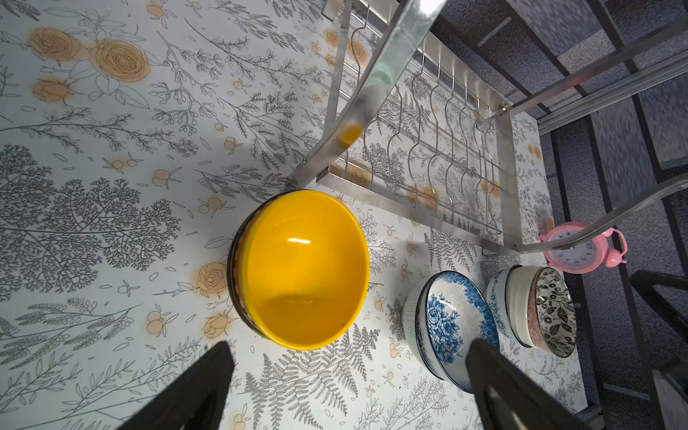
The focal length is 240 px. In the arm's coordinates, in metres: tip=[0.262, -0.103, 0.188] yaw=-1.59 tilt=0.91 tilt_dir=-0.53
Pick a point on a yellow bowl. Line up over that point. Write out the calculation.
Yellow bowl: at (302, 257)
Where the gripper would land: (253, 315)
Gap right in the picture ≈ 0.030 m
Gap up in the picture ≈ 0.050 m
Picture right, in the arm's axes = (cos(yaw), sin(yaw)) = (cos(-1.59), sin(-1.59)) = (-0.019, -1.000)
Picture up, in the arm's axes = (-sin(yaw), cos(yaw)) = (1.000, -0.019)
Move = gap right × picture right + gap up × picture up = 0.030 × (-0.019, -1.000) + 0.050 × (1.000, -0.019) = (0.049, -0.031) m
Goal = tip + move = (0.262, -0.103) + (0.049, -0.031) = (0.311, -0.134) m
Distance to move = √(0.049² + (-0.031)²) = 0.058 m
Lined up before moving (within 0.02 m)? 0.058 ≥ 0.02, so no
